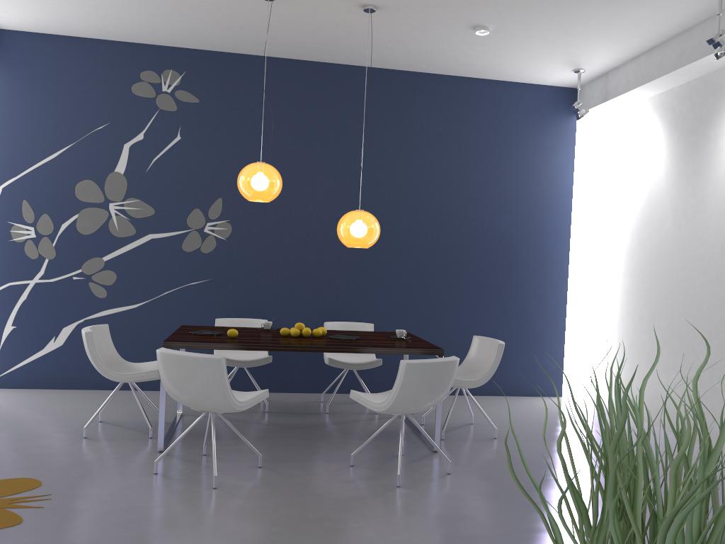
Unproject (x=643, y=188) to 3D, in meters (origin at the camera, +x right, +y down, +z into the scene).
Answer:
(2.82, -0.84, 6.31)

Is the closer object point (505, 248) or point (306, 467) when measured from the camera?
point (306, 467)

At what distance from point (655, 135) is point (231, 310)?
4581 millimetres

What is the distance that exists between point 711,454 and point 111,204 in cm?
647

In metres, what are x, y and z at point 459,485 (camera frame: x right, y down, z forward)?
(0.62, 1.37, 4.04)

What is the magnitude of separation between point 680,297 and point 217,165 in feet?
15.2

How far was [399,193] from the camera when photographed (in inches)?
267

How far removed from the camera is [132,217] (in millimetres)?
6329

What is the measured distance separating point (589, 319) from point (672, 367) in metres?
1.51

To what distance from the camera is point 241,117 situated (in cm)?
648

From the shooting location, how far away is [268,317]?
6.57 metres

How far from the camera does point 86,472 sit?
3940 mm

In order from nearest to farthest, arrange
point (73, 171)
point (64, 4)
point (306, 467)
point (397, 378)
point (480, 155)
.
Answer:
point (397, 378), point (306, 467), point (64, 4), point (73, 171), point (480, 155)

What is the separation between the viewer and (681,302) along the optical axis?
5661 mm

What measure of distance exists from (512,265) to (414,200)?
133cm

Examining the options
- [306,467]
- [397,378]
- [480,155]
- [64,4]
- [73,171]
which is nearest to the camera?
[397,378]

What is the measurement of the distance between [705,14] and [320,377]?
4.78m

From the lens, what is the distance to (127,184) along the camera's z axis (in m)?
6.31

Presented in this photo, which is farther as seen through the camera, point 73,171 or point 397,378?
point 73,171

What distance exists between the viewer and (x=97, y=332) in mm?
4961

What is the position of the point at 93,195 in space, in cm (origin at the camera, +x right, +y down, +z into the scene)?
(-269, -77, 626)

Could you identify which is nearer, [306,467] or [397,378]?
[397,378]

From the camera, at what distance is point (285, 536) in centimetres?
317
